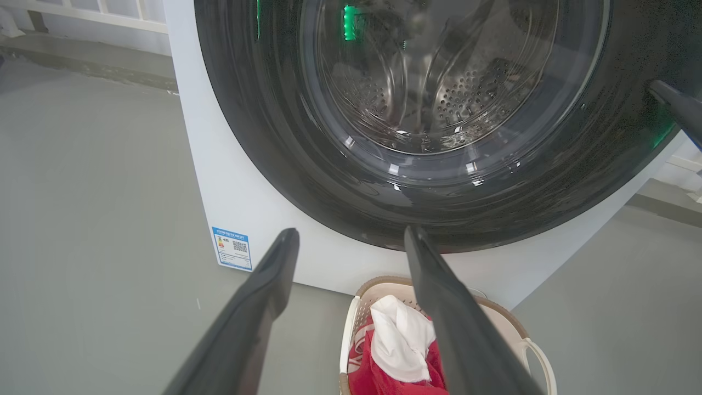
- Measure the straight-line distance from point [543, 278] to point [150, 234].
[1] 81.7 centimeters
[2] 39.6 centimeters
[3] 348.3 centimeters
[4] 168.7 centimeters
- 1
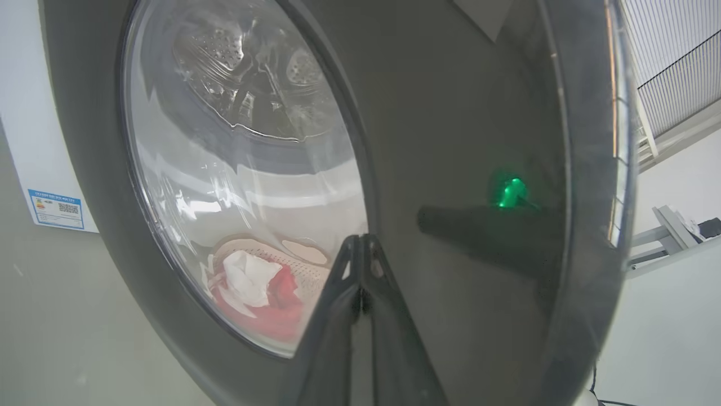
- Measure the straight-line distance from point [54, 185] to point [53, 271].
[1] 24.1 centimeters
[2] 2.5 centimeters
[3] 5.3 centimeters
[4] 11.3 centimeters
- 1
